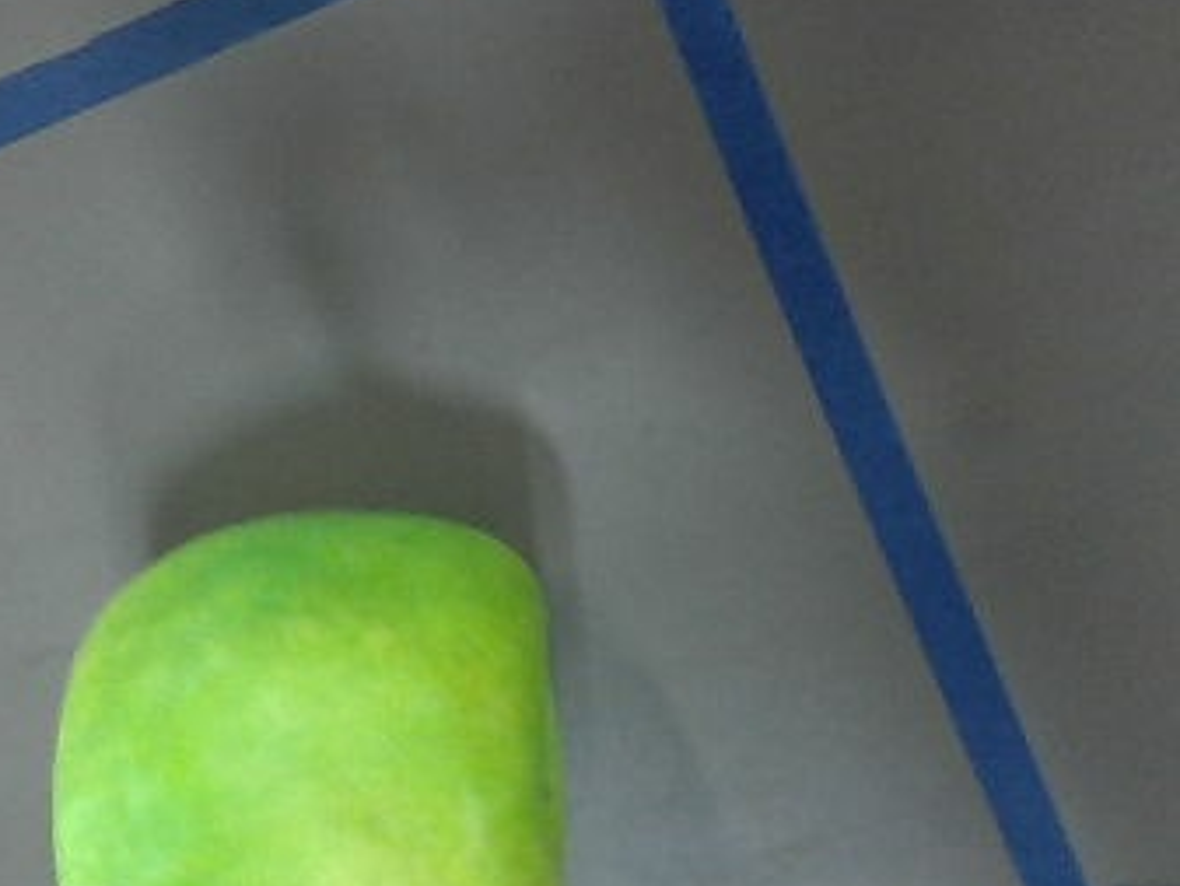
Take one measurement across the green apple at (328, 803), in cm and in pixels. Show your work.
Physical size ≈ 6.8 cm
Opposite edges: (54, 811), (561, 798)
Size in the image = √((561 − 54)² + (811 − 798)²) = 507 px
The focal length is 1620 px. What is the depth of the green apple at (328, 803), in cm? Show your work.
Depth = focal length × physical size / size in the image = 1620 × 6.8 / 507 = 21.7 cm
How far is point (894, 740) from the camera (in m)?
0.270
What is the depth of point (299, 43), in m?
0.255
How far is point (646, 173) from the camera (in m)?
0.255
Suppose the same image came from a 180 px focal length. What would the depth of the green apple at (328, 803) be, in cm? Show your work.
Depth = focal length × physical size / size in the image = 180 × 6.8 / 507 = 2.4 cm
